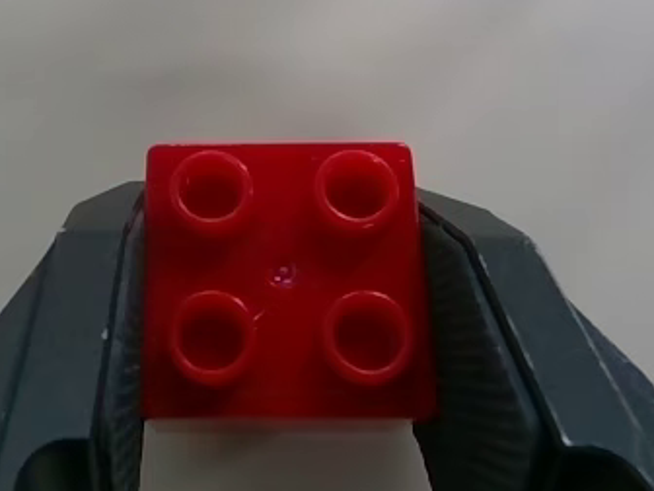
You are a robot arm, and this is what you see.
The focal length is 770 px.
quick q: the red block near 281,283 under 50 mm from the cam?
Answer: no
Tell me if the spot at 82,388 is nearer to the camera than 25 mm.
Answer: no
please estimate depth for the spot at 446,474
I need it in millimeters. No need to be exact.
Answer: The spot at 446,474 sits about 79 mm away.
The spot at 59,285 is how far from the camera, in millimeters? No need to be exact.
Answer: It's 68 mm away.
Depth to the spot at 468,367, please. I need it in millimeters. No need to be exact.
Answer: The depth is 73 mm.
